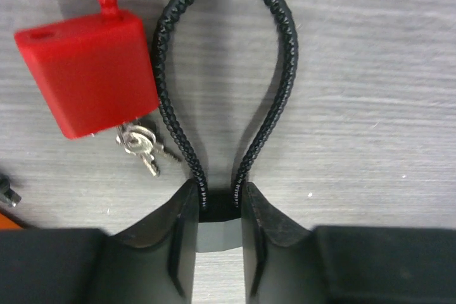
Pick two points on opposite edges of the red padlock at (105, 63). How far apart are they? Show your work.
Real size ≈ 3.3 cm
Edges: (40, 89), (147, 48)
Apparent size = √((147 - 40)² + (89 - 48)²) = 115 px
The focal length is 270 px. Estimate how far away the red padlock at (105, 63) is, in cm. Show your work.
Distance from the camera = focal length × real size / apparent size = 270 × 3.3 / 115 = 7.7 cm
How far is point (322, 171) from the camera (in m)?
0.15
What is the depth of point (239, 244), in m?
0.16
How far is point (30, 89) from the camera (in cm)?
10.5
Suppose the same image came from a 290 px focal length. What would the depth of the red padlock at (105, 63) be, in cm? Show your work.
Distance from the camera = focal length × real size / apparent size = 290 × 3.3 / 115 = 8.3 cm
